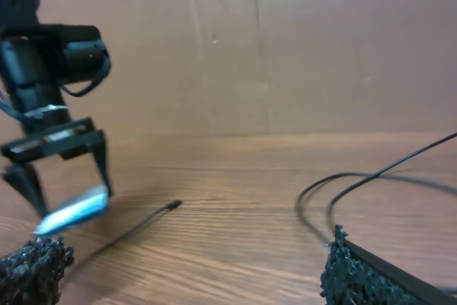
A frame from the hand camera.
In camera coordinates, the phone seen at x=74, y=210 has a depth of 29.5cm.
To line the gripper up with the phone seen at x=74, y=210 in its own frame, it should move 13.4cm left and 10.9cm down.
